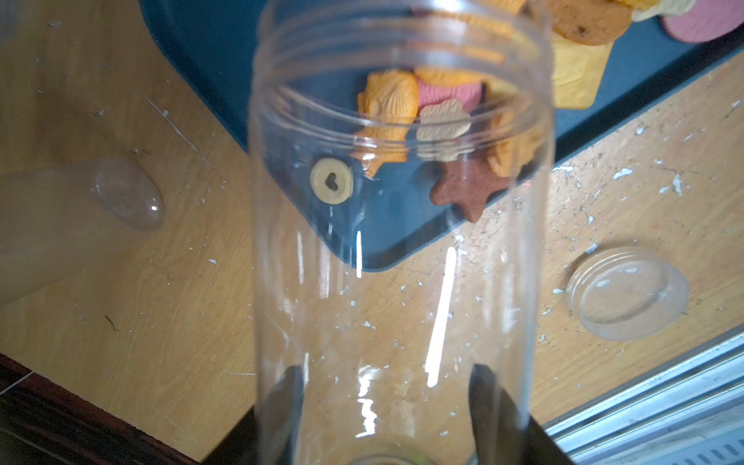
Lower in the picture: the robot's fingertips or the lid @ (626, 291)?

The robot's fingertips.

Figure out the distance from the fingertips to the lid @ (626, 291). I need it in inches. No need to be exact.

8 in.

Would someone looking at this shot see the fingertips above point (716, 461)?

Yes.

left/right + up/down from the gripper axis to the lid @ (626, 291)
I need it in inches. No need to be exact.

7 in right / 1 in down.

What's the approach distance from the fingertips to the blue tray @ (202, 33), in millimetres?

126 mm.

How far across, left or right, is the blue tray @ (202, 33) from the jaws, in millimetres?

106 mm left.

